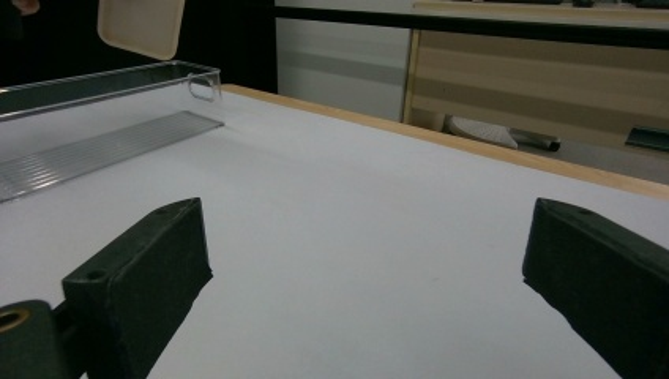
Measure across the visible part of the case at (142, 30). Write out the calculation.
True span ≈ 9.1 cm
Endpoints: (98, 30), (179, 30)
Span in pixels = 179 - 98 = 81 px
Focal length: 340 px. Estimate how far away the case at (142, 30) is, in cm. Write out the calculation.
Depth = focal length × true span / span in pixels = 340 × 9.1 / 81 = 38.2 cm
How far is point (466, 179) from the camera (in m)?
0.353
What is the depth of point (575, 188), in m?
0.339
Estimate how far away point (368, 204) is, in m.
0.310
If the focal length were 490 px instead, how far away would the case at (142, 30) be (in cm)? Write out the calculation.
Depth = focal length × true span / span in pixels = 490 × 9.1 / 81 = 55.0 cm
